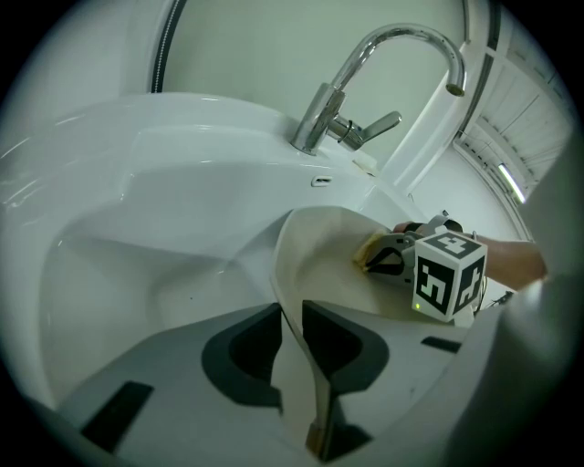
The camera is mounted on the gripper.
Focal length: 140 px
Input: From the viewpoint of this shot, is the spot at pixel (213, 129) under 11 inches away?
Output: Yes
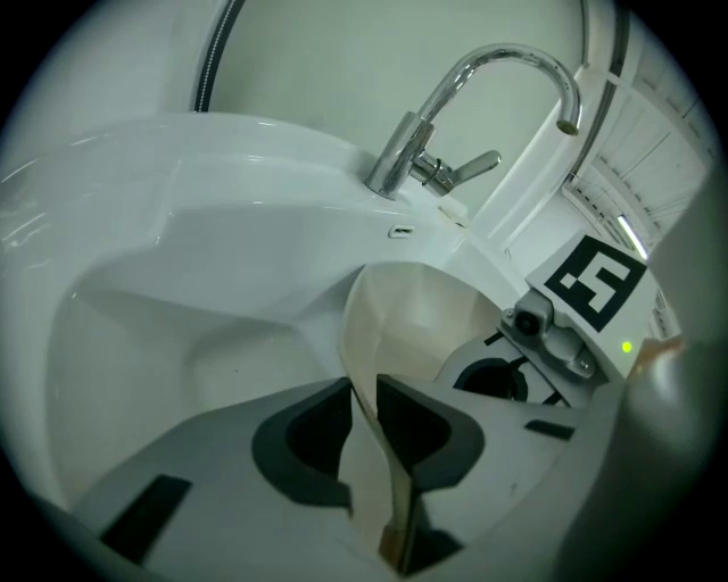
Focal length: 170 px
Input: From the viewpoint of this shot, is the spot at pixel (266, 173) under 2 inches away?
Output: No
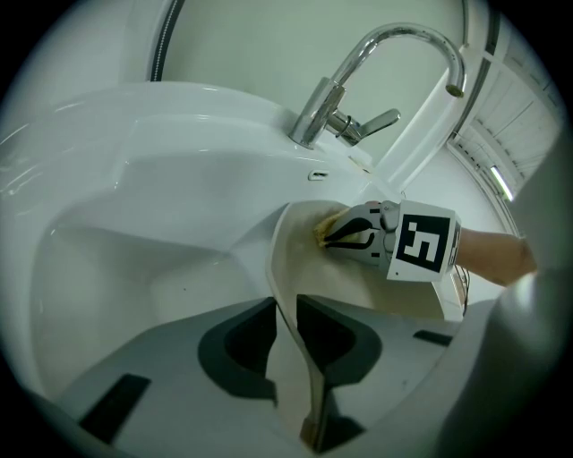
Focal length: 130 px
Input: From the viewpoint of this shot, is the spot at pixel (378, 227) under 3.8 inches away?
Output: No
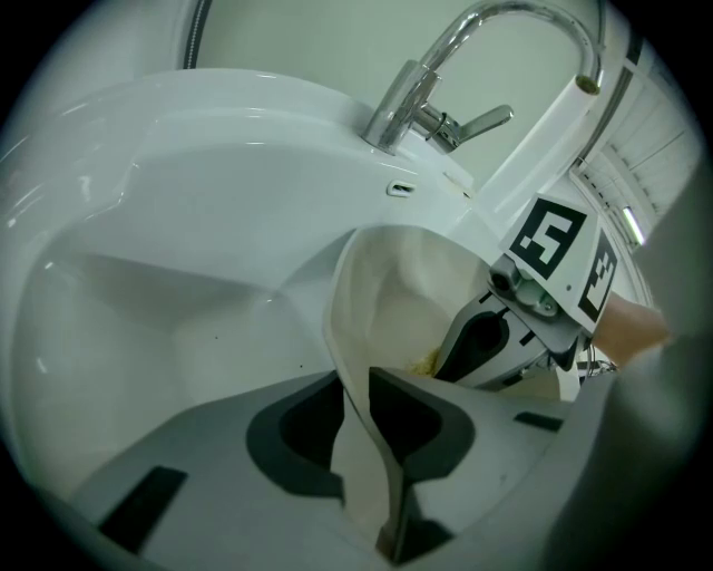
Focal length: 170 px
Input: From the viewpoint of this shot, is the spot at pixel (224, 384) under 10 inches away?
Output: Yes
